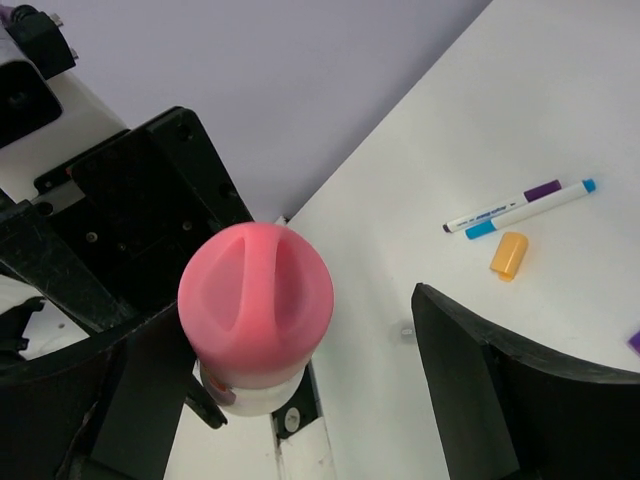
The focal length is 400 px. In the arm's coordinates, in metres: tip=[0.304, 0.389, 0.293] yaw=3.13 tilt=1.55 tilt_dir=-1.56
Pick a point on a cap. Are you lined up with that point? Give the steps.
Cap: at (255, 300)
Spot straight below the gripper: (569, 419)
Gap right in the image ≈ 0.024 m (as if seen from straight overhead; perspective puts the point's pixel left of the landing spot)
Gap up in the image ≈ -0.030 m (as if seen from straight overhead; perspective puts the point's pixel above the landing spot)
Image right, in the arm's axes = (cos(yaw), sin(yaw)) = (cos(3.13), sin(3.13)) = (-1.000, 0.012)
Image up, in the arm's axes = (-sin(yaw), cos(yaw)) = (-0.012, -1.000)
Move = gap right * image right + gap up * image up = 0.024 * (-1.000, 0.012) + (-0.030) * (-0.012, -1.000) = (-0.024, 0.030) m
Goal = tip + move = (0.304, 0.389) + (-0.024, 0.030) = (0.280, 0.419) m
Distance to move = sqrt((-0.024)^2 + 0.030^2) = 0.038 m
Lined up (within 0.02 m)? 0.038 >= 0.02, so no
